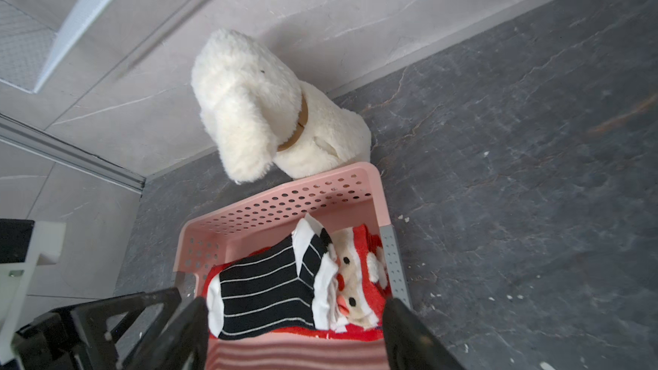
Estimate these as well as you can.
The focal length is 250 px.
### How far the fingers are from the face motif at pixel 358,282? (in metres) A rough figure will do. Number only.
0.16

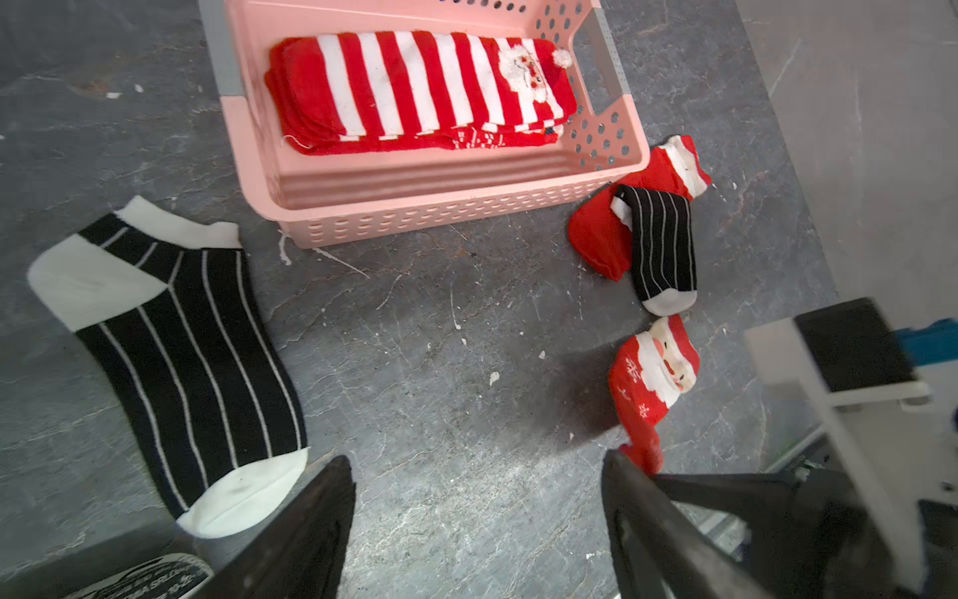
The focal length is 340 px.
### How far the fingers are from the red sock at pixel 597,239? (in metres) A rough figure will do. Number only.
0.29

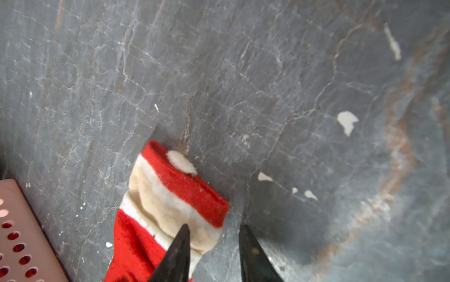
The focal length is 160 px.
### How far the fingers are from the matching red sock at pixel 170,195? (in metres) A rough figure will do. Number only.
0.04

